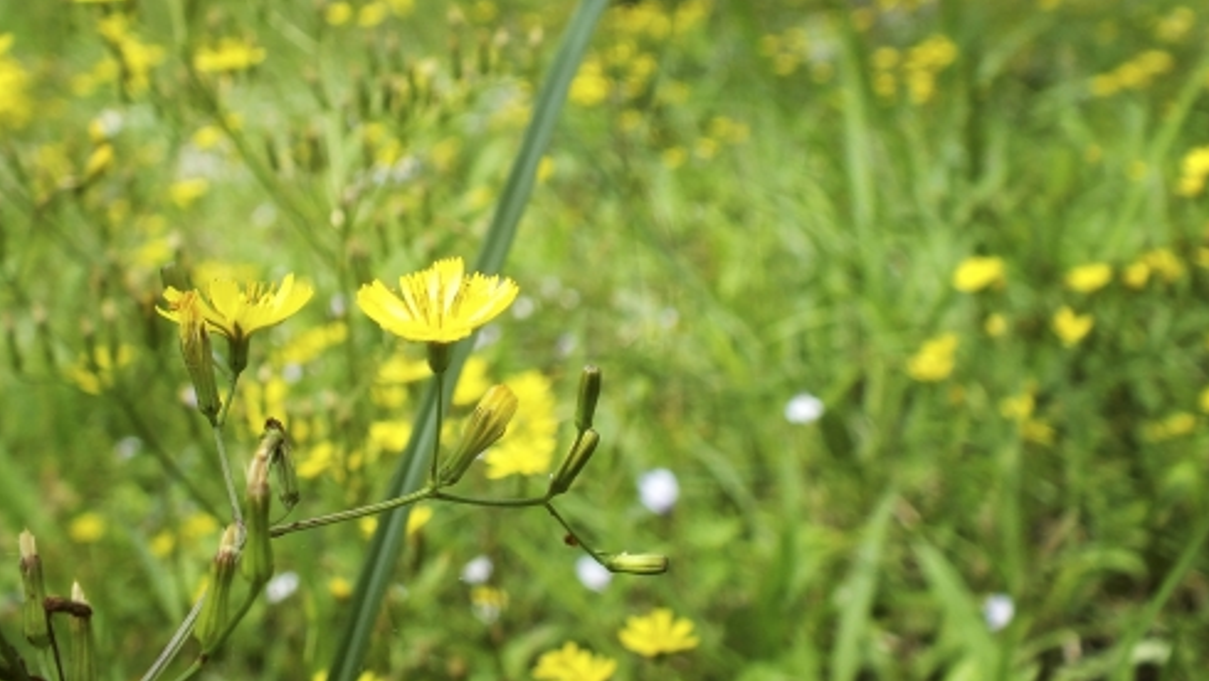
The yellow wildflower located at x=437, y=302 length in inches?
0.4 inches
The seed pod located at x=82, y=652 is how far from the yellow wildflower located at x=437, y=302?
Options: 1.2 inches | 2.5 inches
1.2 inches
